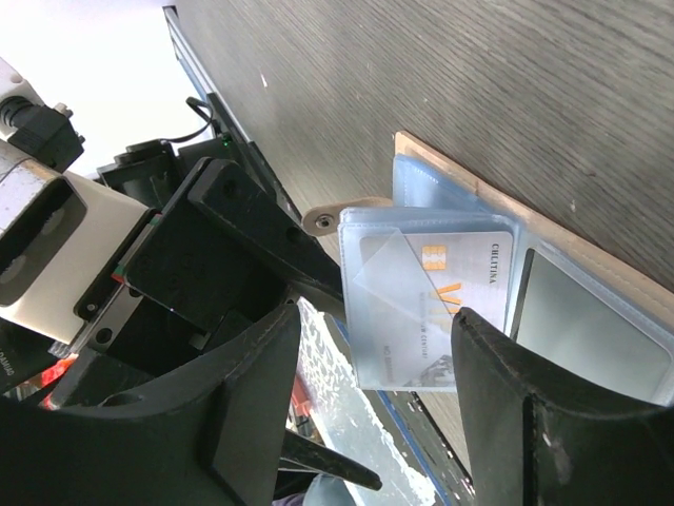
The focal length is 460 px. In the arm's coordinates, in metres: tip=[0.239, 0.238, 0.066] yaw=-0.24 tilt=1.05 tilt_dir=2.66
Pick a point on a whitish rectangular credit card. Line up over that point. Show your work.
Whitish rectangular credit card: pixel (457, 279)
Going straight down, the gripper lands at: (437, 286)
Offset right in the picture ≈ 0.002 m
Offset up in the picture ≈ 0.001 m
Picture right, in the arm's axes = (cos(yaw), sin(yaw)) = (cos(-0.24), sin(-0.24)) = (0.971, -0.238)
Picture up, in the arm's axes = (-sin(yaw), cos(yaw)) = (0.238, 0.971)
Move = offset right × picture right + offset up × picture up = 0.002 × (0.971, -0.238) + 0.001 × (0.238, 0.971) = (0.002, 0.000) m
Target = tip + move = (0.239, 0.238) + (0.002, 0.000) = (0.241, 0.238) m
Distance to move = √(0.002² + 0.000²) = 0.002 m
Lined up to begin with (within 0.02 m)? 0.002 < 0.02, so yes
